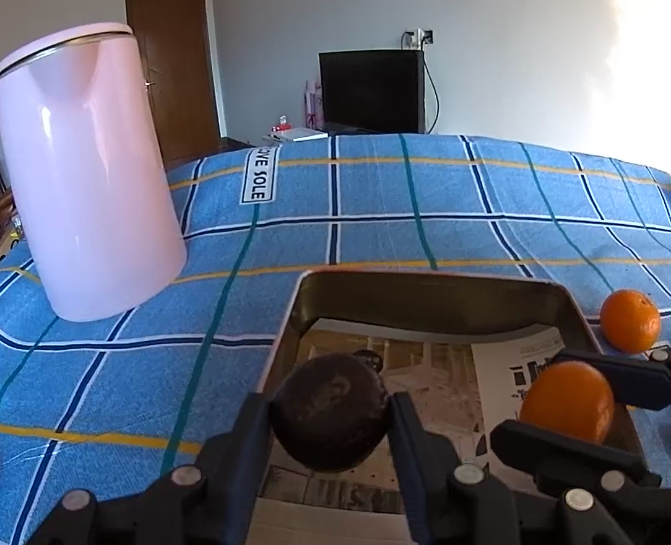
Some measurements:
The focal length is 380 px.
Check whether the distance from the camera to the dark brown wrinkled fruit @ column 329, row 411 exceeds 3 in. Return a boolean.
true

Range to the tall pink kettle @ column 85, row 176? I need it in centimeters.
approximately 21.0 cm

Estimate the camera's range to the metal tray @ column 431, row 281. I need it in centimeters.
approximately 19.8 cm

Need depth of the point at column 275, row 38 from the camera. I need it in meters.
approximately 2.557 m

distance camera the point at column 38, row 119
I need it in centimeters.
approximately 17.4 cm

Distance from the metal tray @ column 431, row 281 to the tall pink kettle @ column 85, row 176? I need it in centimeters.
approximately 23.2 cm

